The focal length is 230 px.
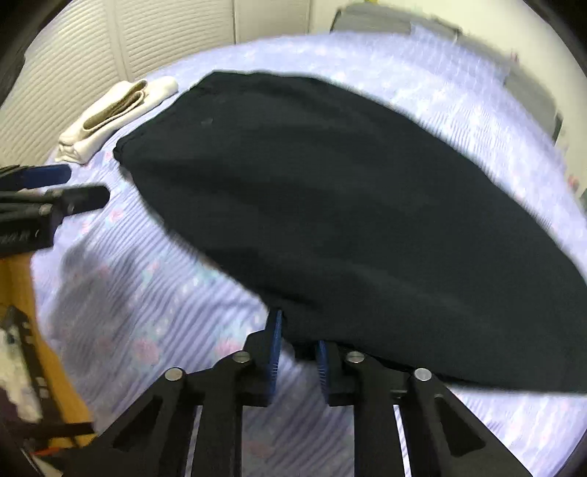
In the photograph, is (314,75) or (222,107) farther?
(314,75)

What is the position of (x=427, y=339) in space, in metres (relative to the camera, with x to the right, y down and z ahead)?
(0.074, 0.048, 0.104)

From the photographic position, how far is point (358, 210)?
0.481ft

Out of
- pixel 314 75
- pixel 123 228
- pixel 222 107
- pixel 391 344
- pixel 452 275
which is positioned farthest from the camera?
pixel 314 75

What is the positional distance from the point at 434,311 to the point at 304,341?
8.0 centimetres

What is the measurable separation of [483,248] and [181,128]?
1.054 feet

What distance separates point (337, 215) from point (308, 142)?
0.081 meters

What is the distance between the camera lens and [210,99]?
0.228 metres

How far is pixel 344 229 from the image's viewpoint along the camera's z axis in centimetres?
13.9

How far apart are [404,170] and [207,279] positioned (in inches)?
7.19

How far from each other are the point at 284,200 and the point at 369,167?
81mm

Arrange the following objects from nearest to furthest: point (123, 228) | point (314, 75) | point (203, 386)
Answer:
1. point (203, 386)
2. point (123, 228)
3. point (314, 75)

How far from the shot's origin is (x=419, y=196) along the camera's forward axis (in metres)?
0.160

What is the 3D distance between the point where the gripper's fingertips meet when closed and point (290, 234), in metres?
0.049

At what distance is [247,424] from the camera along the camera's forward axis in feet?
0.319

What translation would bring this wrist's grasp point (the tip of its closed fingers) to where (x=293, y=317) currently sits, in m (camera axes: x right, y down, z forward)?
(-0.002, -0.003, -0.014)

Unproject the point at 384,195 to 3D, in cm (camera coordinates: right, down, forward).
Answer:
(6.7, -4.4, 15.6)

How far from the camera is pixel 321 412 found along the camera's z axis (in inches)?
3.97

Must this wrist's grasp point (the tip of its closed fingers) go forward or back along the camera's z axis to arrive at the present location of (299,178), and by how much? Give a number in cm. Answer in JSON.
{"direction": "forward", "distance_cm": 2.7}

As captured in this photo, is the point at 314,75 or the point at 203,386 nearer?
the point at 203,386

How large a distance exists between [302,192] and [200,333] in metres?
0.113

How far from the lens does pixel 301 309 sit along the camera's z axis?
0.118m

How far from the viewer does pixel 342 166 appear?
167 millimetres

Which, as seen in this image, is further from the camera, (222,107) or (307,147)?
(222,107)

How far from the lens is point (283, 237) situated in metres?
0.137

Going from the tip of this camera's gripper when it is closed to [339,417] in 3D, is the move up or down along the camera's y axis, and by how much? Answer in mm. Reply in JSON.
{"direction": "down", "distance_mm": 53}

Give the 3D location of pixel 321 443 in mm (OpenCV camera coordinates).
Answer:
(15, 104, 91)
